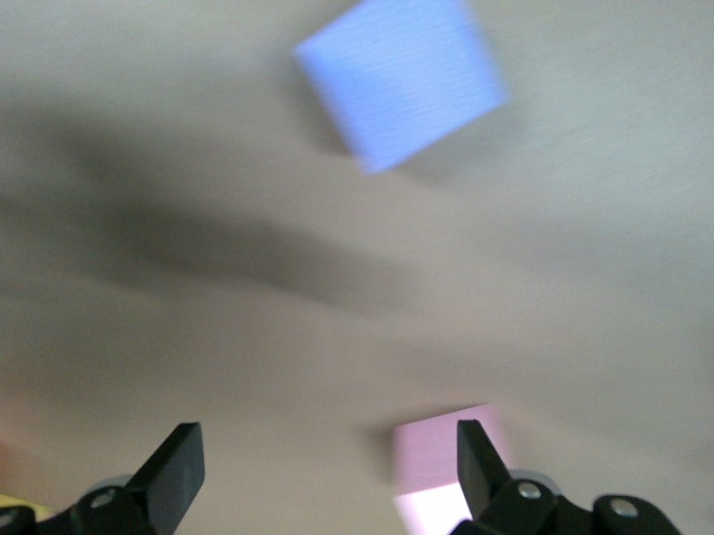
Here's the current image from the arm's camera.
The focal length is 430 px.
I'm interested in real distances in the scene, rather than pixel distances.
Measured point to point, the point at (370, 106) and the point at (39, 326) are 27.4 centimeters apart.
From the camera's viewpoint, the farther of the point at (39, 326) and the point at (370, 106) is the point at (39, 326).
Between the point at (350, 283) and the point at (243, 514), the one more in the foreground is the point at (350, 283).
Relative to the camera, the point at (254, 329) sits at a depth of 28.6 centimeters.
From the viewpoint of this photo, the point at (520, 407) is 29.8 centimeters away.
The point at (599, 412) lies at roughly 29.6 centimeters from the camera.
